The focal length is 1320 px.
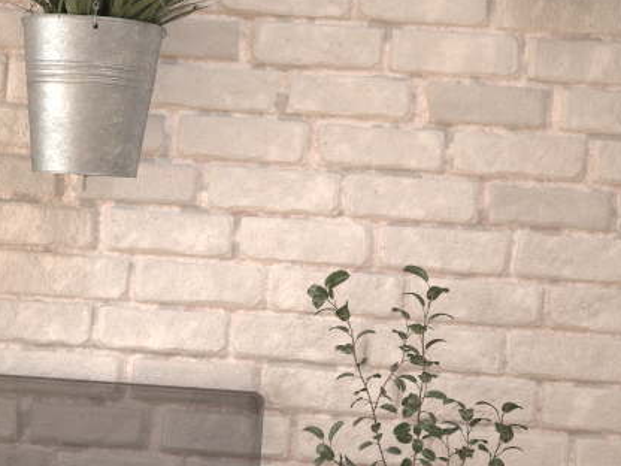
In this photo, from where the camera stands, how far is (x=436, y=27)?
1922 mm

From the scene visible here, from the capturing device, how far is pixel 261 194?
1925 millimetres

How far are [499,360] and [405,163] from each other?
0.31 m

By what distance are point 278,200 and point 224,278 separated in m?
0.14

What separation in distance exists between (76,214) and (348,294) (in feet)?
1.35

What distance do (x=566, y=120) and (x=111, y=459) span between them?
0.82 m

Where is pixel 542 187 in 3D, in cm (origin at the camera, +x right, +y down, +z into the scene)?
(33, -7, 193)

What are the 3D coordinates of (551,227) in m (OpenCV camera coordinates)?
(0.35, -0.01, 1.94)

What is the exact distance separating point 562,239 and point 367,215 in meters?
0.28

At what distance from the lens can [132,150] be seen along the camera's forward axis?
1.71 meters

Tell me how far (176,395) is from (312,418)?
7.9 inches

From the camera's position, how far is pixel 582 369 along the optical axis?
1944 mm

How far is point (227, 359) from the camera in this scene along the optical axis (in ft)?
6.35

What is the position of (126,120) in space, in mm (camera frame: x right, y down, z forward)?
(-238, -145, 1691)

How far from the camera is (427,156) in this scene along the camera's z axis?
1.93m

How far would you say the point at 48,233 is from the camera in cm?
192

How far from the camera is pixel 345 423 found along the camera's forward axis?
6.37 ft

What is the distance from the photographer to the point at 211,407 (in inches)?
75.7
